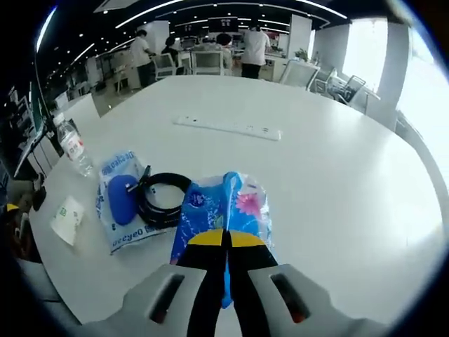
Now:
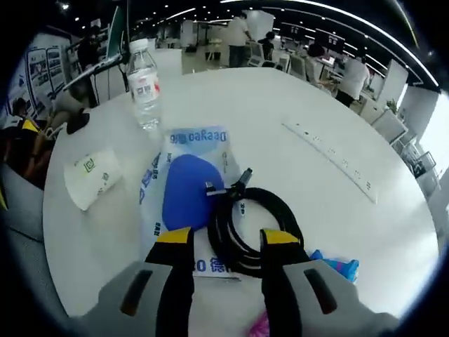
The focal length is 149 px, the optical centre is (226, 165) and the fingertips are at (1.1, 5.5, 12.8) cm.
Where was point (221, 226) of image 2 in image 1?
[142, 206]
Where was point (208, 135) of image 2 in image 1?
[121, 159]
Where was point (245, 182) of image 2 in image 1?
[148, 174]
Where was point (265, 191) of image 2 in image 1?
[162, 173]
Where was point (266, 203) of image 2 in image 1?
[167, 181]
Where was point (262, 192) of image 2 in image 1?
[161, 175]
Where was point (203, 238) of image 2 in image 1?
[137, 217]
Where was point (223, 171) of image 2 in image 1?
[137, 175]
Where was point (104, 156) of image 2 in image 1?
[69, 202]
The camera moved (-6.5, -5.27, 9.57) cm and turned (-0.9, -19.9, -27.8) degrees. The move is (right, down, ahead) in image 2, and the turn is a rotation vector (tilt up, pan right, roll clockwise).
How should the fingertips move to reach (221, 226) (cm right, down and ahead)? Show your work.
Same point in image 1: (142, 206)
Lens distortion: too large to triangulate
Estimated depth ≈ 14.0 cm
Right of the camera ≈ -0.5 cm
Down from the camera ≈ 6.1 cm
From the fingertips = (right, down, depth) − fingertips = (-0.5, 6.1, 14.0) − (1.1, 5.5, 12.8) = (-1.6, 0.6, 1.2) cm
If I closed now, would that point be between the fingertips? maybe
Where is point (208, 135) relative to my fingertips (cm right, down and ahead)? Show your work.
Same point in image 1: (121, 159)
Lens distortion: too large to triangulate
Estimated depth ≈ 22.2 cm
Right of the camera ≈ -2.9 cm
Down from the camera ≈ -4.6 cm
From the fingertips = (right, down, depth) − fingertips = (-2.9, -4.6, 22.2) − (1.1, 5.5, 12.8) = (-4.0, -10.1, 9.4) cm
If I closed now, would that point be between the fingertips? no
